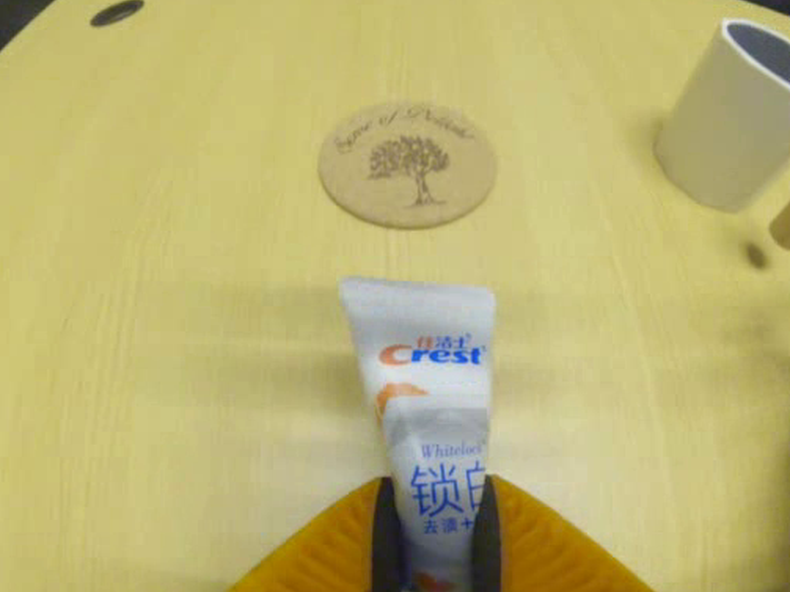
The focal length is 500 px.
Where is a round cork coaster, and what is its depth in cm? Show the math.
Location: (405, 160)
Edge pixels: (319, 165), (495, 165)
Size in the image = 495 - 319 = 176 px
True size ~ 9.3 cm
Depth = focal length * true size / size in the image = 500 * 9.3 / 176 = 26.4 cm
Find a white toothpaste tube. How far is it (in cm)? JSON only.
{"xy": [418, 321], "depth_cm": 13.2}
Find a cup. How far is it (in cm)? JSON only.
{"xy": [760, 101], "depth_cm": 19.9}
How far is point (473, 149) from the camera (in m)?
0.265
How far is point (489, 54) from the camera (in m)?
0.324
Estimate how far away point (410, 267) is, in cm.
22.6
